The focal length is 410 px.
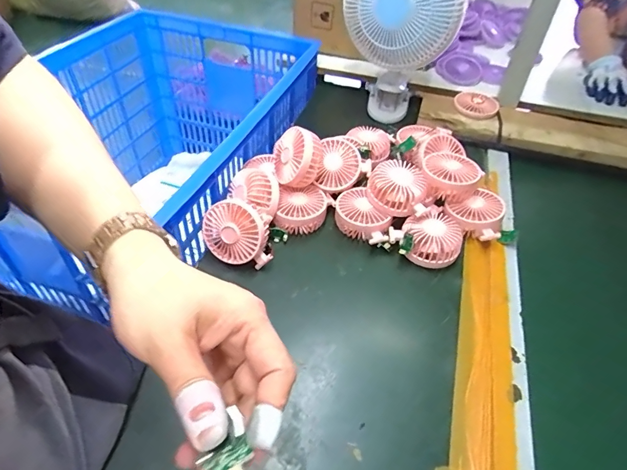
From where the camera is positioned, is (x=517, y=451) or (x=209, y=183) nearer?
(x=517, y=451)

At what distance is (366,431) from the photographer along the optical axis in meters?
0.426

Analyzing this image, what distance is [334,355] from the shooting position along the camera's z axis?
0.483m

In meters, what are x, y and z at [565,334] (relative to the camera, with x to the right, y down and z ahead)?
(0.414, 0.164, 0.668)

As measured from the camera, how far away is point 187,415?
19.1cm

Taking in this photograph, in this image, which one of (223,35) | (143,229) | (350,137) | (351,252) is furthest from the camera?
(223,35)

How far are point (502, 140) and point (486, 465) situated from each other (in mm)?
587

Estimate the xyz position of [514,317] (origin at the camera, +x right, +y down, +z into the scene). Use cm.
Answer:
(26.0, 10.6, 52.5)

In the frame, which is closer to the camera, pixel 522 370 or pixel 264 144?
pixel 522 370

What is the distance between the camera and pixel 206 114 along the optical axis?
3.647ft

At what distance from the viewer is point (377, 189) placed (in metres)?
0.607

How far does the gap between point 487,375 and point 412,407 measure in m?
0.097

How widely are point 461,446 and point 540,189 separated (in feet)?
1.772

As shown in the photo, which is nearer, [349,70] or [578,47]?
[349,70]

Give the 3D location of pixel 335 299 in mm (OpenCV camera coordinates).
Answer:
(29, 87, 548)

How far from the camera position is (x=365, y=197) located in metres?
0.615

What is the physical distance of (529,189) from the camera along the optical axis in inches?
30.36

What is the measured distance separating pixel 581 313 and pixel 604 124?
0.403 meters

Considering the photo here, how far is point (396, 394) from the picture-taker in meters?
0.454

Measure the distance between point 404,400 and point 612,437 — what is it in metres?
0.450

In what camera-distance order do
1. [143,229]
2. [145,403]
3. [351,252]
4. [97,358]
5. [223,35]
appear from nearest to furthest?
[143,229]
[97,358]
[145,403]
[351,252]
[223,35]

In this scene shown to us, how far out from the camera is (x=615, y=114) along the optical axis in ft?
2.681

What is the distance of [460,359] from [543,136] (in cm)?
51.6
